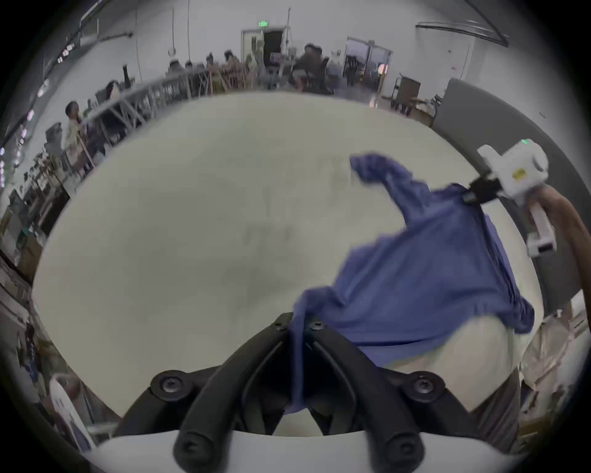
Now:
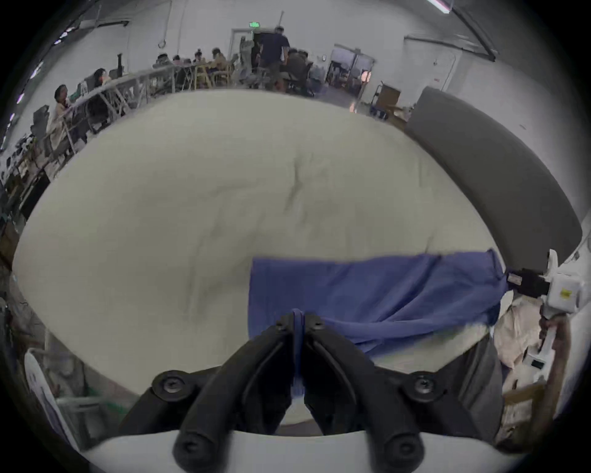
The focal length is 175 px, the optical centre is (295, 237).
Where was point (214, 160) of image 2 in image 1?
[235, 189]
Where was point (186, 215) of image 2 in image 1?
[207, 272]
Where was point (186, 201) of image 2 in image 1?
[206, 251]
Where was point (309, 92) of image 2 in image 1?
[327, 89]
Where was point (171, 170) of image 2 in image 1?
[185, 203]
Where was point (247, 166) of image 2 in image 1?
[277, 196]
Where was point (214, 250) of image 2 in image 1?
[246, 323]
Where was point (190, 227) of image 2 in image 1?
[214, 290]
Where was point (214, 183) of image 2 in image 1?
[238, 224]
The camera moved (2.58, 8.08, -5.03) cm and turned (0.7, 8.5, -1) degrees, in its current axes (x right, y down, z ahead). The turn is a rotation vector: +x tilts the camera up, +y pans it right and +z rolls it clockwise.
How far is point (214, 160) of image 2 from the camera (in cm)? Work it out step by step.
Match in image 1: (235, 189)
Lens distortion: too large to triangulate
Estimated depth ≈ 33.3 cm
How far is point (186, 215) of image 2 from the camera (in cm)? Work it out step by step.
Match in image 1: (207, 272)
Lens distortion: too large to triangulate
Estimated depth ≈ 23.9 cm
